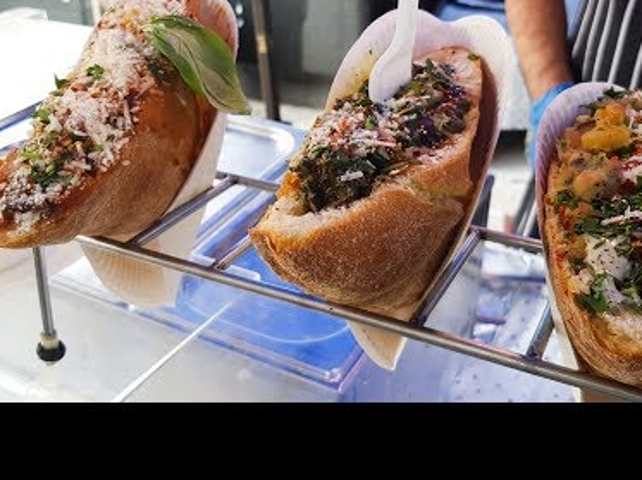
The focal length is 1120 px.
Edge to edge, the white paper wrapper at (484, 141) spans 0.089 meters.
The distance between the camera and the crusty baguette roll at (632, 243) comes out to 0.493 meters.
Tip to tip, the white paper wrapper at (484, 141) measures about 0.184 meters.
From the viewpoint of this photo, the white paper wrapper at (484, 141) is 0.561 meters away.
